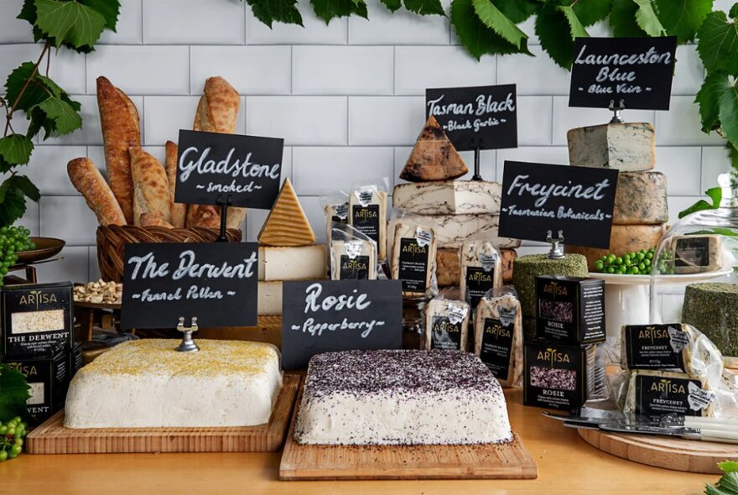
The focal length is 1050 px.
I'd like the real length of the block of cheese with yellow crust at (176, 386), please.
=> It's about 24 centimetres long.
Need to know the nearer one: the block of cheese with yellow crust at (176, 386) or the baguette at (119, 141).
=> The block of cheese with yellow crust is nearer the lens.
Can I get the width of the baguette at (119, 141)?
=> It's about 6 centimetres across.
